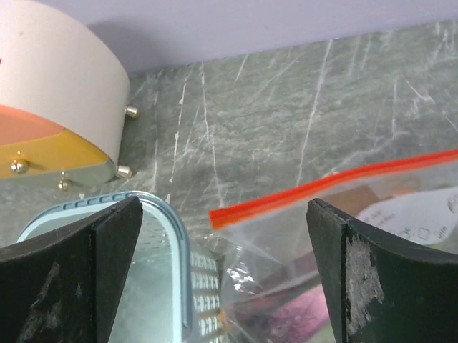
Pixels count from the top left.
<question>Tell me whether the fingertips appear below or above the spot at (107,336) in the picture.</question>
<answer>above</answer>
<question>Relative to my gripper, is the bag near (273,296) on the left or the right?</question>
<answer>right</answer>
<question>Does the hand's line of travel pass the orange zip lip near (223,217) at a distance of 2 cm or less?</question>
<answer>no</answer>
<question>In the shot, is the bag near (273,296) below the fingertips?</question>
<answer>yes</answer>
